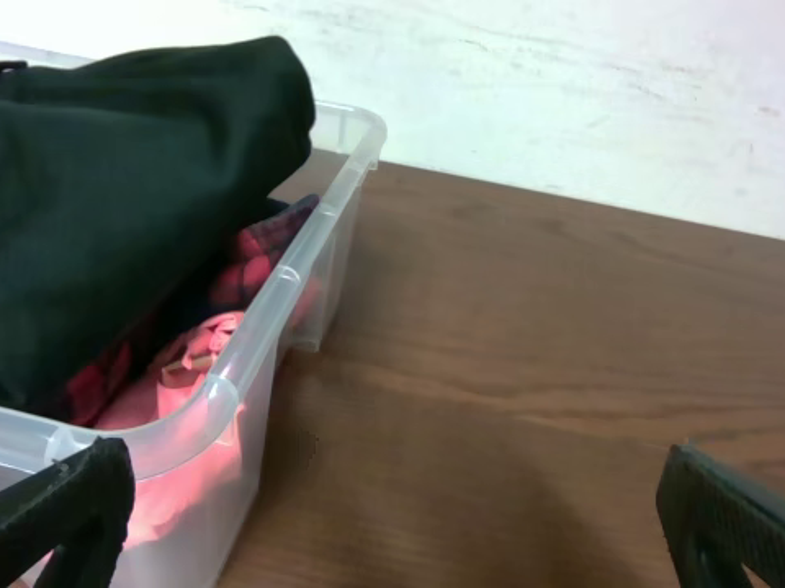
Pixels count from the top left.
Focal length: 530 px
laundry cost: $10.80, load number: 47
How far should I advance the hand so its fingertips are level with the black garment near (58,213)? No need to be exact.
10 cm
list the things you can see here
clear plastic bin, dark cloth, red plaid fabric, pink fabric, brown wood-look surface, black gripper fingers
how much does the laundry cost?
the laundry costs $10.80.
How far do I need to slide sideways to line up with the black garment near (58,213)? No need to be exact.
left by 12 cm
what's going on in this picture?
a clear plastic bin filled with dark, plaid and pink fabric sits on a brown wood-look surface by a whitish wall, with black gripper fingers at the bottom corners.
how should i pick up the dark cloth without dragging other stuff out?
pinch just the top layer of the dark cloth and lift it slowly straight up so the fabrics under it stay put.
